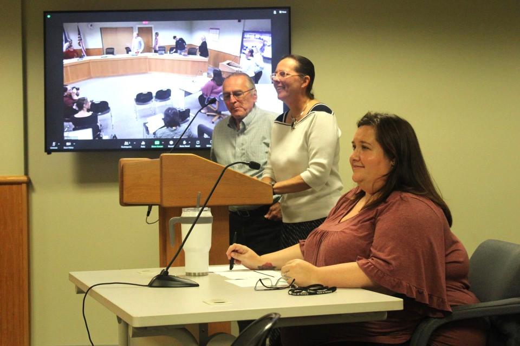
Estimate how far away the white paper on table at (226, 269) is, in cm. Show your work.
Endpoints: (208, 271), (247, 268)
True span: about 12.3 cm
Apparent span = sqrt((247 - 208)^2 + (271 - 268)^2) = 39 px
Focal length: about 1140 px
Distance = focal length * true span / apparent span = 1140 * 12.3 / 39 = 359.5 cm
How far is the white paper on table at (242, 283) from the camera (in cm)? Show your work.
Endpoints: (225, 280), (259, 279)
True span: about 9.8 cm
Apparent span = sqrt((259 - 225)^2 + (280 - 279)^2) = 34 px
Distance = focal length * true span / apparent span = 1140 * 9.8 / 34 = 328.6 cm
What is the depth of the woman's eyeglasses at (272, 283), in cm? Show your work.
Endpoints: (253, 287), (295, 284)
True span: about 11.9 cm
Apparent span = sqrt((295 - 253)^2 + (287 - 284)^2) = 42 px
Distance = focal length * true span / apparent span = 1140 * 11.9 / 42 = 323.0 cm
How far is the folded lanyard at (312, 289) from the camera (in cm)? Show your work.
Endpoints: (288, 290), (336, 289)
True span: about 13.3 cm
Apparent span = sqrt((336 - 288)^2 + (290 - 289)^2) = 48 px
Distance = focal length * true span / apparent span = 1140 * 13.3 / 48 = 315.9 cm
